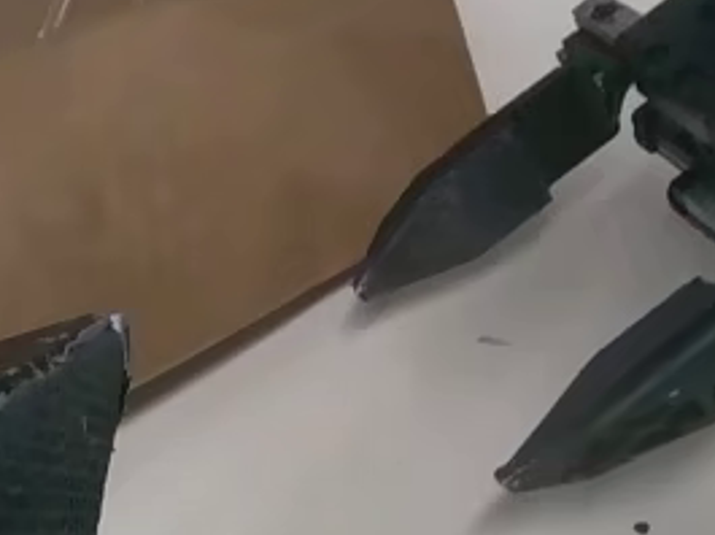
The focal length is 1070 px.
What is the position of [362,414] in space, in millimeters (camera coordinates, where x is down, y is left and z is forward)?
(31, -1, 227)

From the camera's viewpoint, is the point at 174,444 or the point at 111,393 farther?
the point at 174,444

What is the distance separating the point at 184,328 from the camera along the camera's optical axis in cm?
22.9

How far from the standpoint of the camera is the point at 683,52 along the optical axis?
20.7cm

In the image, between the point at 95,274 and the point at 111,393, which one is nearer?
the point at 111,393

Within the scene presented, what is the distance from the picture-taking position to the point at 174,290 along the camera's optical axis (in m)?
0.23

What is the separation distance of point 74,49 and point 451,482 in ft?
0.37

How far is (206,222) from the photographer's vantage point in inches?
9.00

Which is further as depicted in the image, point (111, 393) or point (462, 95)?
point (462, 95)

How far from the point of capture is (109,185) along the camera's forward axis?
215 millimetres

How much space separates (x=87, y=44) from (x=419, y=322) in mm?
95

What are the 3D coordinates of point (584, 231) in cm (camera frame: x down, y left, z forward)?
(-0.9, -5.7, 26.8)

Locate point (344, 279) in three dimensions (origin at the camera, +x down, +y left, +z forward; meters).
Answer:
(0.003, 0.003, 0.256)

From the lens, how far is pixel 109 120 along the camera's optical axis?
214 millimetres

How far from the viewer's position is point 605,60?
0.761 feet

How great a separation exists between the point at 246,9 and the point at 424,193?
0.181 feet

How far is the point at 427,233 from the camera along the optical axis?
0.783ft

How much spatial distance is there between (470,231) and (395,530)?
2.85 inches

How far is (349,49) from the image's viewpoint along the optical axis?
247 millimetres
